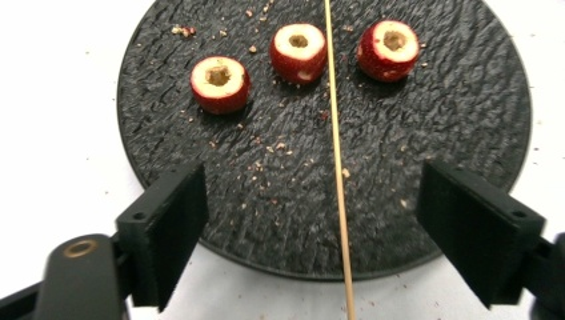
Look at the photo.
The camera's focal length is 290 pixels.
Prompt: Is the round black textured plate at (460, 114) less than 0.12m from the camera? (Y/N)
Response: N.

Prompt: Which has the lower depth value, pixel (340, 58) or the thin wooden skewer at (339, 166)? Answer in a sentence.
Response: The thin wooden skewer at (339, 166) is in front.

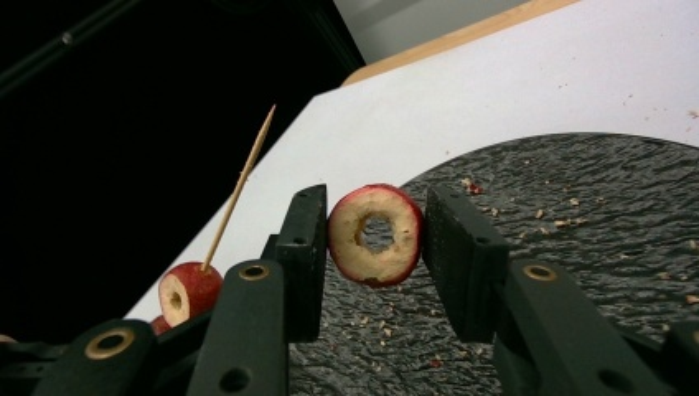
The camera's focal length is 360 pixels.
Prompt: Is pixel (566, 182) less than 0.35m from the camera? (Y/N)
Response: Y.

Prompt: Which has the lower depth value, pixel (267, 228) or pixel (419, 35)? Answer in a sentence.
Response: Pixel (267, 228) is in front.

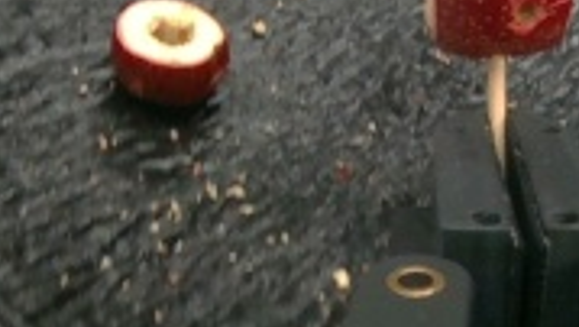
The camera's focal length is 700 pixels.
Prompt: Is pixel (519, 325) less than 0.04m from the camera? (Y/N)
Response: N.

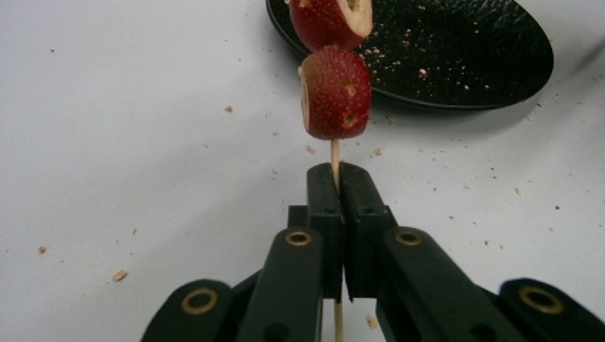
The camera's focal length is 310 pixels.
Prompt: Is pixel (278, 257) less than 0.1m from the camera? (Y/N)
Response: Y.

